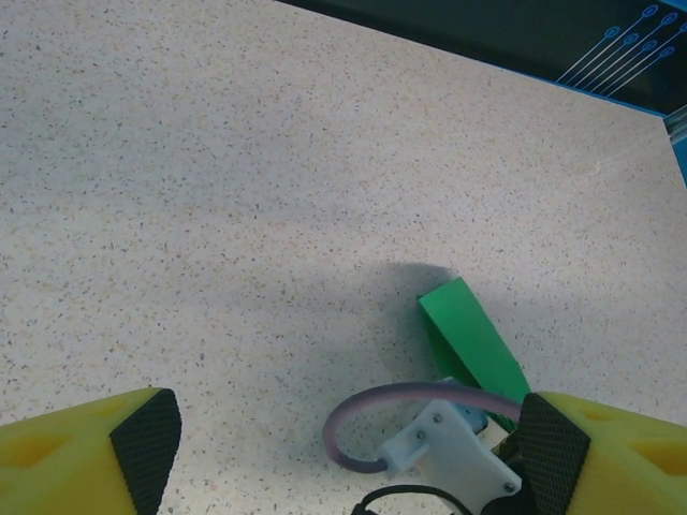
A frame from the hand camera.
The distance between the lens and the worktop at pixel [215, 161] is 0.387 meters.
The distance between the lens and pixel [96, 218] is 0.334 meters.
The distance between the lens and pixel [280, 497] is 0.313 meters.
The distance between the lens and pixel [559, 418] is 0.076 meters.
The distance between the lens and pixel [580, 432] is 0.070 meters.
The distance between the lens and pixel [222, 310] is 0.344 meters.
